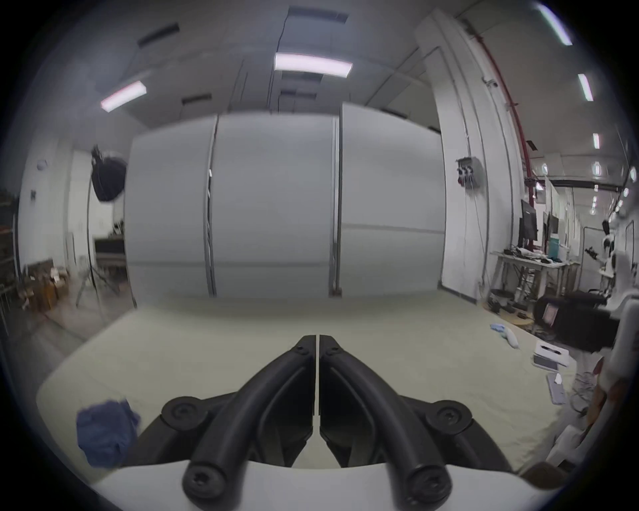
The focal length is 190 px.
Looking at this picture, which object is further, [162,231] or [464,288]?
[464,288]

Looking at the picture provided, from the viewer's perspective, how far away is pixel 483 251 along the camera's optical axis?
171.3cm

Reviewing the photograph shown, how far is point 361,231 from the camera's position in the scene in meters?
1.513

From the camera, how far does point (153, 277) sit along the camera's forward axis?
49.32 inches

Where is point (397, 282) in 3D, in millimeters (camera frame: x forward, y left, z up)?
(1655, -728, -241)

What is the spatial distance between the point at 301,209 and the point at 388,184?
2.577 ft

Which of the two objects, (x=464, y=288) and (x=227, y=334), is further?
(x=464, y=288)

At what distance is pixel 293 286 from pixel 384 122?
1.693 metres

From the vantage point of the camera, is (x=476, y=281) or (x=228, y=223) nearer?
(x=228, y=223)

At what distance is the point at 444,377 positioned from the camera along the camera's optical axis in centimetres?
42.5

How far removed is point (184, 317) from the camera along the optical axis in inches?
28.59

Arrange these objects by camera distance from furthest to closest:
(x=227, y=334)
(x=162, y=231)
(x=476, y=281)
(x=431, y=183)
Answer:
(x=476, y=281) → (x=431, y=183) → (x=162, y=231) → (x=227, y=334)

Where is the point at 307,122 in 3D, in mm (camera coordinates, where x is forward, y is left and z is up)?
(1300, 104, 1102)

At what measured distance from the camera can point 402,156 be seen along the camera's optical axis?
1.484 meters

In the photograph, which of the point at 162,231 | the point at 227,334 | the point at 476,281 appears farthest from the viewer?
the point at 476,281

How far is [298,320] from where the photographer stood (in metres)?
0.831

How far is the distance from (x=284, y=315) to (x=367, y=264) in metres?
0.928

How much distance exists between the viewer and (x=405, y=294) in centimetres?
118.6

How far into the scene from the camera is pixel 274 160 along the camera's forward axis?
131.9cm

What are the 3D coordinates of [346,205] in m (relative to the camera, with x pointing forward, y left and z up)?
(1.457, -0.214, 0.402)

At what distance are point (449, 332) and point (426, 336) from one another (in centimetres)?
12.9

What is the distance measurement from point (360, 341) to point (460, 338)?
1.472 ft

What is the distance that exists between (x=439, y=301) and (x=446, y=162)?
232.2 cm
